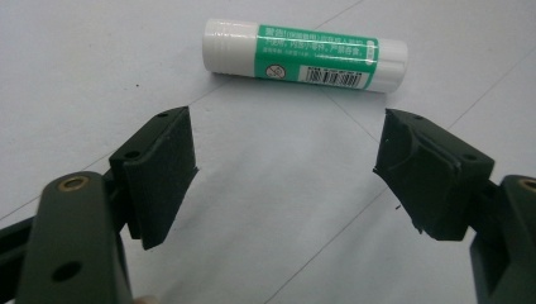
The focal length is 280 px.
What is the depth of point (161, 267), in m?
0.110
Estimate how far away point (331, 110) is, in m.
0.142
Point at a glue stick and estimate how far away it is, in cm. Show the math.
Location: (252, 50)
Opposite edges: (202, 43), (404, 68)
Size in the image = sqrt((404 - 202)^2 + (68 - 43)^2) = 204 px
Real size ≈ 9.6 cm
Depth = focal length * real size / size in the image = 280 * 9.6 / 204 = 13.2 cm
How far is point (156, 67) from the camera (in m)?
0.152
